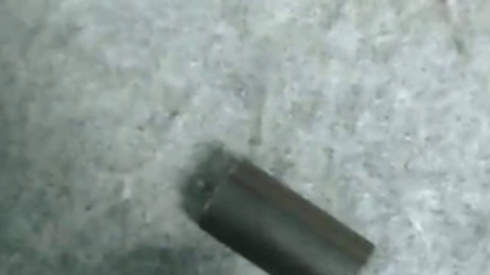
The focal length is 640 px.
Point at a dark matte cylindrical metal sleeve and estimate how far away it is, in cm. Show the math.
Pixel: (299, 244)
Edges: (262, 267), (307, 200)
Size in pixels = √((307 - 262)² + (267 - 200)²) = 81 px
Physical size ≈ 1.6 cm
Distance from the camera = focal length × physical size / size in pixels = 640 × 1.6 / 81 = 12.6 cm
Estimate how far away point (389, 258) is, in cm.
14.0
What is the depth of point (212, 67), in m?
0.149
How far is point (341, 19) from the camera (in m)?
0.155
